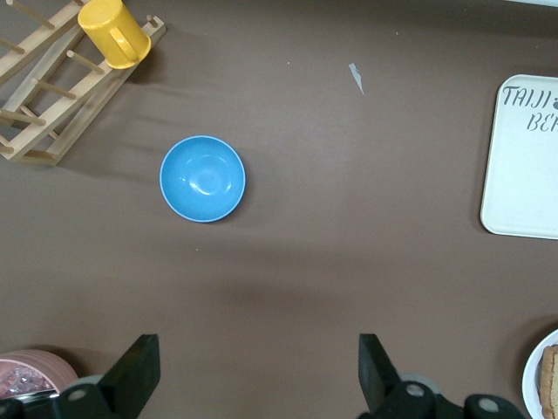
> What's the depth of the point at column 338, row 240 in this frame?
58 centimeters
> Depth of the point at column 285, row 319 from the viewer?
60 centimeters
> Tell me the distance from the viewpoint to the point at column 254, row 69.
56 centimeters
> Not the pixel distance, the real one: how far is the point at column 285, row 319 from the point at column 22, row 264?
48 centimeters
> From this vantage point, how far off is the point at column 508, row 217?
57 centimeters
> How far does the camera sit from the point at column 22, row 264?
60 centimeters
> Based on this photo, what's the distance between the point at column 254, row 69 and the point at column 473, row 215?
45 centimeters
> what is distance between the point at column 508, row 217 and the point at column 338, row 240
29 centimeters
